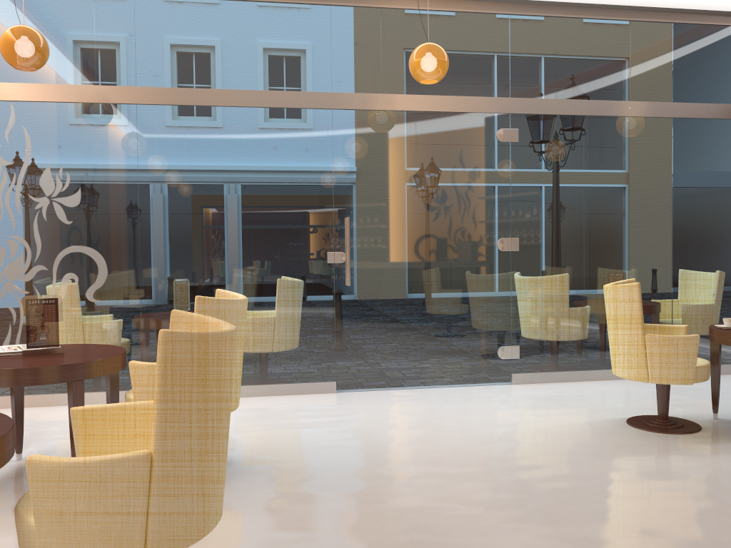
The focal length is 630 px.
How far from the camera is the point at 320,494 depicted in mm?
3220

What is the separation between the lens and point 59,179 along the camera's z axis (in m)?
5.19

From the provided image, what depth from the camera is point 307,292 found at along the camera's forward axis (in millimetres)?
5544

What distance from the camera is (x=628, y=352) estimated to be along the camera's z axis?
4268 millimetres

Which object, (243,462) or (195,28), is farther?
(195,28)

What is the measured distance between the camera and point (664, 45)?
603cm

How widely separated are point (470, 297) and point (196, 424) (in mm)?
4199

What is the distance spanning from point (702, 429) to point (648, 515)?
172cm

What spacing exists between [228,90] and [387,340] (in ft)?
8.43

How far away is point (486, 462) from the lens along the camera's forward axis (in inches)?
146

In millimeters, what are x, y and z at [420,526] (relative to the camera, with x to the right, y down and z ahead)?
(247, 1130, 2826)

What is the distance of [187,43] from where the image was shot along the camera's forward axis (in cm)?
533

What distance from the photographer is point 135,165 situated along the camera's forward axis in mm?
5288

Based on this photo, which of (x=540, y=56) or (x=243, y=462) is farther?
(x=540, y=56)

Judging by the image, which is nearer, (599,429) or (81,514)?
(81,514)

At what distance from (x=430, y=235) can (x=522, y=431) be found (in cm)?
204

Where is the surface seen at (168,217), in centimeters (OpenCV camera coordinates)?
(-166, -48, 534)

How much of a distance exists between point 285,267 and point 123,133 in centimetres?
175

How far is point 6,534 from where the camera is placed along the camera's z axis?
2796 millimetres

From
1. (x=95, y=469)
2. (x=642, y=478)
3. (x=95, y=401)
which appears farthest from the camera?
(x=95, y=401)

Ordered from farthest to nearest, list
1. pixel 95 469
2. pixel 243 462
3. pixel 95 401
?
1. pixel 95 401
2. pixel 243 462
3. pixel 95 469

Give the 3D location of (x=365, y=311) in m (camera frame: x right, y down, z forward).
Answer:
(0.00, 0.33, 5.64)

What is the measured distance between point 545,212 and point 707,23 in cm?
246
